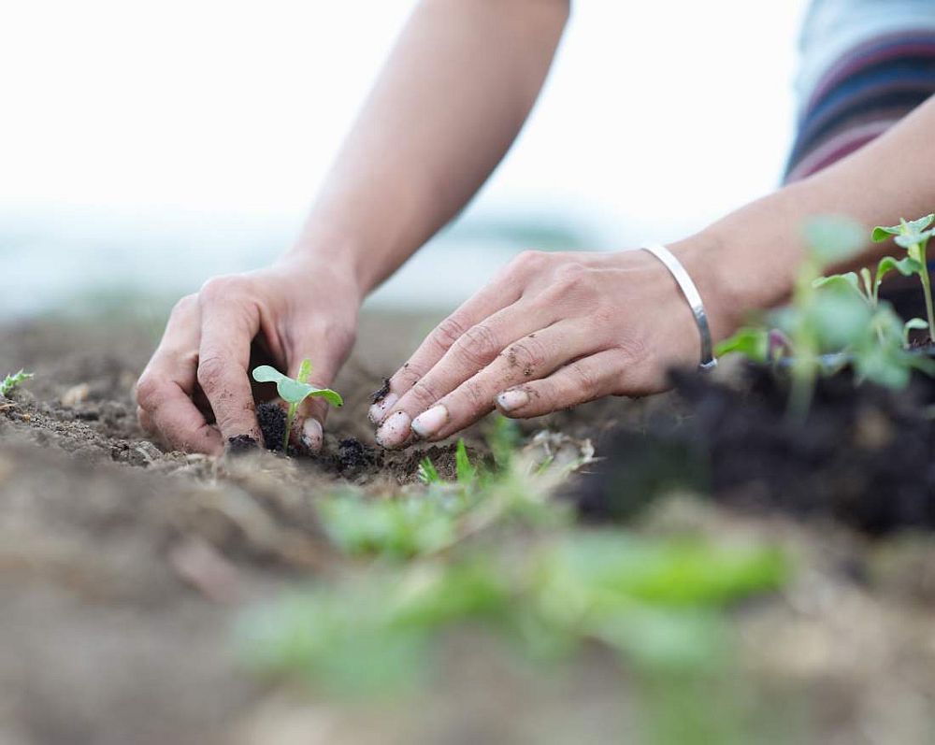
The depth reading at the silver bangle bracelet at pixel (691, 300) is 61.8 centimetres.
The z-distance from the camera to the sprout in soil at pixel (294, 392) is 56.5 centimetres.
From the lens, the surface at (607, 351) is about 60.1 centimetres away.
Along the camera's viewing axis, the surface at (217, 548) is 41.5 centimetres out.
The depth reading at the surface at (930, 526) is 42.3 centimetres.
